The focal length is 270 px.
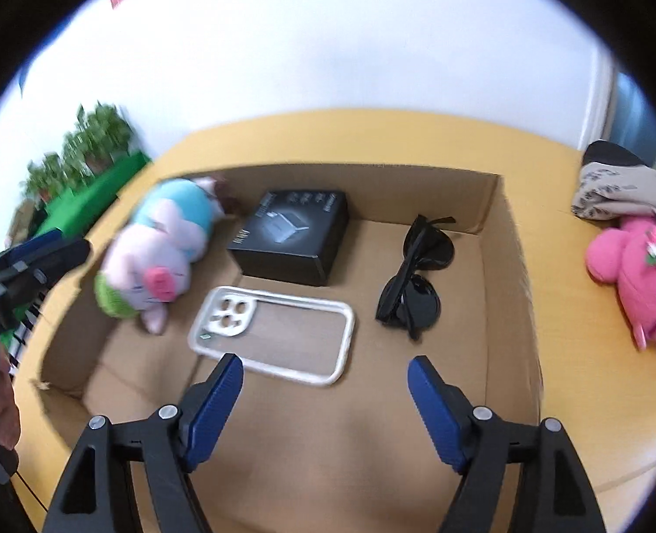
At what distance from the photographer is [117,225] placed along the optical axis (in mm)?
458

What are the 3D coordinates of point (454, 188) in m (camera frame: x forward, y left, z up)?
(0.250, -0.130, 0.083)

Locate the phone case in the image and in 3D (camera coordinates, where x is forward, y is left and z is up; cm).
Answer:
[274,331], at (24.0, 4.9, -6.0)

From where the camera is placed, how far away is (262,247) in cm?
25.0

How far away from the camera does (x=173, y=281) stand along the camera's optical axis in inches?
9.68

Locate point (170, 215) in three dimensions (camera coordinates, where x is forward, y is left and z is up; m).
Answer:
(0.251, 0.169, 0.058)

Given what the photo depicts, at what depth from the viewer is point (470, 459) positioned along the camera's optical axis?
0.170ft

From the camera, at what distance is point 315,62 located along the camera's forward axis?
22.67 inches

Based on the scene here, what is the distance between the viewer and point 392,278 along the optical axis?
24.9cm

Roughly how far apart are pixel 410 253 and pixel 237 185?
22.7 cm

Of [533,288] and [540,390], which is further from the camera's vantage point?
[533,288]

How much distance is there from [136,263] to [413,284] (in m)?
0.271

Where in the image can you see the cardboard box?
(509,262)

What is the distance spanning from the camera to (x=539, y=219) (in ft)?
0.988

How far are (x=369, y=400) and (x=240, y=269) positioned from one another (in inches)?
7.41

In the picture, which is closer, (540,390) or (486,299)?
(540,390)

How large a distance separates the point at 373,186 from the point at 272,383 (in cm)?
21.9

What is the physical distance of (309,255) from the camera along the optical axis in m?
0.234

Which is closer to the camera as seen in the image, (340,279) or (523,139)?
(340,279)
